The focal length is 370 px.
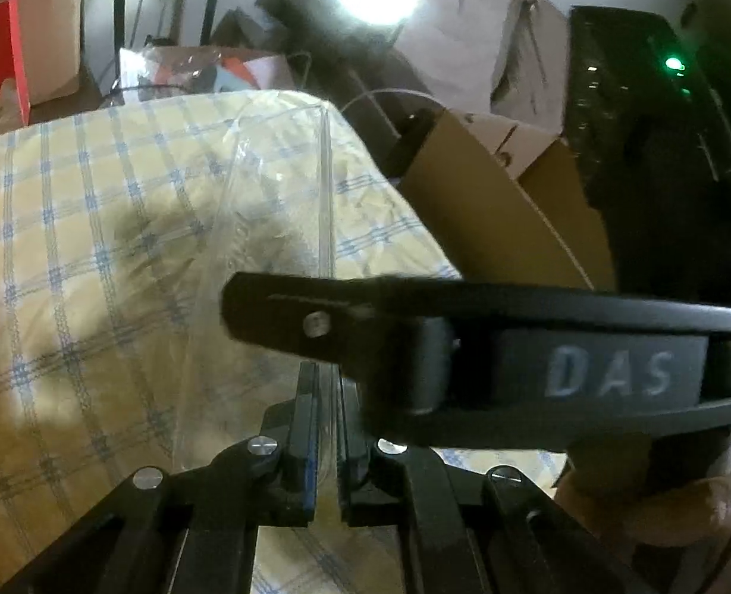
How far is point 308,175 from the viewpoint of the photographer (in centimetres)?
25.4

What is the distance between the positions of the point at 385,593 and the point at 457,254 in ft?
0.886

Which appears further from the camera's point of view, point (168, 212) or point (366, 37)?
point (366, 37)

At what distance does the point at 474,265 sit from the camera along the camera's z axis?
1.019 feet

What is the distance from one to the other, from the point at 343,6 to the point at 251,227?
536 millimetres

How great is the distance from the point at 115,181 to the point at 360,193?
179 millimetres

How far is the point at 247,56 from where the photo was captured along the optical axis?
567mm

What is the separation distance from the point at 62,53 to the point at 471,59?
96.4 cm

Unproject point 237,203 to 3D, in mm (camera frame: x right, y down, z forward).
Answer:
(-81, -60, 219)

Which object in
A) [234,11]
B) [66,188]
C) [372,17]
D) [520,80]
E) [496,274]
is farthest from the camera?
[520,80]

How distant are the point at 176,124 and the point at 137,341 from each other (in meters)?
0.181

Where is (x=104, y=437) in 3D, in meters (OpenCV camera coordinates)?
(-0.114, 0.065, 0.123)

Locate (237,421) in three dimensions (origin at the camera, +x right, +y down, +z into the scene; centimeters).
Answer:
(-5.7, 5.7, 15.1)

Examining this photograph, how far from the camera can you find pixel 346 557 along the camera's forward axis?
5.57 inches

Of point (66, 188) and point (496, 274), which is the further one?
point (496, 274)

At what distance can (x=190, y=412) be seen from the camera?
14.7cm

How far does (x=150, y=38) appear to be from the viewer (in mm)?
665

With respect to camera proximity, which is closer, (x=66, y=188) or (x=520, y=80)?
(x=66, y=188)

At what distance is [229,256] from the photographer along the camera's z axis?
0.646ft

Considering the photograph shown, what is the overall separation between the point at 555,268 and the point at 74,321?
311 millimetres

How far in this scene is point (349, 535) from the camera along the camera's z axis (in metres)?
0.148

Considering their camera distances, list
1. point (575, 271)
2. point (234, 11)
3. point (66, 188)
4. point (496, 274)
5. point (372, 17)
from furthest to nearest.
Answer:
point (234, 11)
point (372, 17)
point (496, 274)
point (575, 271)
point (66, 188)

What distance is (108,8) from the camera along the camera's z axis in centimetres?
46.0
